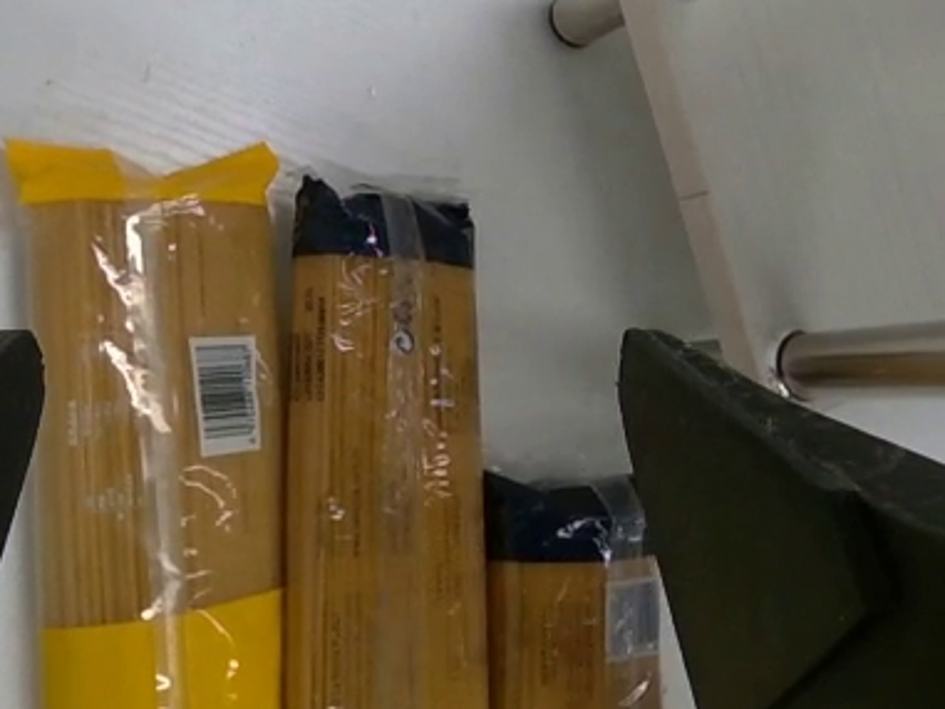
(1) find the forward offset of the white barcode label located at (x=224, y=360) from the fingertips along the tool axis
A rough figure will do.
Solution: About 0.09 meters
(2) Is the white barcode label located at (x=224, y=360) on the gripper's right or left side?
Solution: Left
